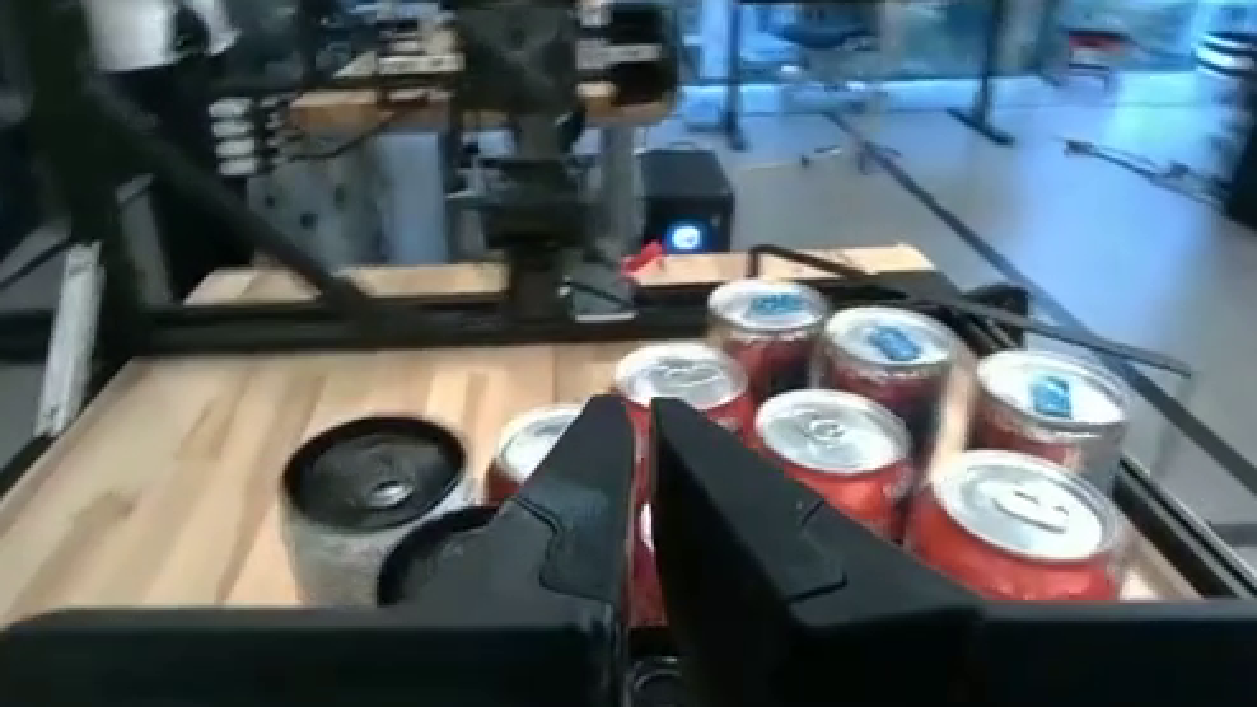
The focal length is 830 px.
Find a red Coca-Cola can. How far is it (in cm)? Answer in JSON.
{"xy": [889, 347], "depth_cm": 34.1}
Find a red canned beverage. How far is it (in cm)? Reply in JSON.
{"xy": [769, 314], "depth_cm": 37.3}
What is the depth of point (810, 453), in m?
0.296
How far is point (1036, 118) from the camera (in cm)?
471.7
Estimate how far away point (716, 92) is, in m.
4.705
